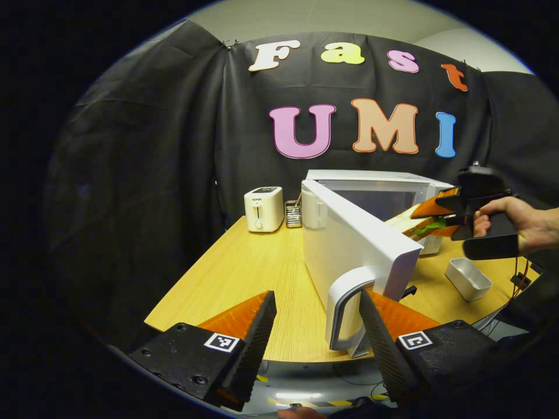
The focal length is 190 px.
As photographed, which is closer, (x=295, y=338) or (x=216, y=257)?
(x=295, y=338)

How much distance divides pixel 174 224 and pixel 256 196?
13.28 inches

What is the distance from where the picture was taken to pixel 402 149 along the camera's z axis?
0.70 m

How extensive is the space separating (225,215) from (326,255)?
767mm

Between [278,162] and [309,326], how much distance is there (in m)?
0.77

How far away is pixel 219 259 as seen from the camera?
505 mm

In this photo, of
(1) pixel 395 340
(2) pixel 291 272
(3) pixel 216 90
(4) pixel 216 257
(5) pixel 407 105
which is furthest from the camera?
(3) pixel 216 90

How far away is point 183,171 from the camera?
669mm

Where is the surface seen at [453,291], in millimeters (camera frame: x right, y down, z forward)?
(378, 217, 236)

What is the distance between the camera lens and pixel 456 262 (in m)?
0.29

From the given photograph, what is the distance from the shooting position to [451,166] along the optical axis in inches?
25.51

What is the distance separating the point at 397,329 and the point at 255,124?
943mm

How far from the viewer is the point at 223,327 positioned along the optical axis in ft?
0.28

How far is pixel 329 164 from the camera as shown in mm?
815

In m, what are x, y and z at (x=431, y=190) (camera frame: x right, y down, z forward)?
(0.380, -0.058, 0.353)

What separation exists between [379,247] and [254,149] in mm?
847

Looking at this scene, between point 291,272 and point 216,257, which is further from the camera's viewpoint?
point 216,257

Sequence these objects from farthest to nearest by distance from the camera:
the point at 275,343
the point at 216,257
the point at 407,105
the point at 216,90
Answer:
the point at 216,90, the point at 407,105, the point at 216,257, the point at 275,343

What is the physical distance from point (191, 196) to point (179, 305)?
531 mm

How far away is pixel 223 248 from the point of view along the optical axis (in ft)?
1.88

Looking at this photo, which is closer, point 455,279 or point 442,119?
point 455,279

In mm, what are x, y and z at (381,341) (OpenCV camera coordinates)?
(49, 81, 63)

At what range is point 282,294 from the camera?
35.2cm
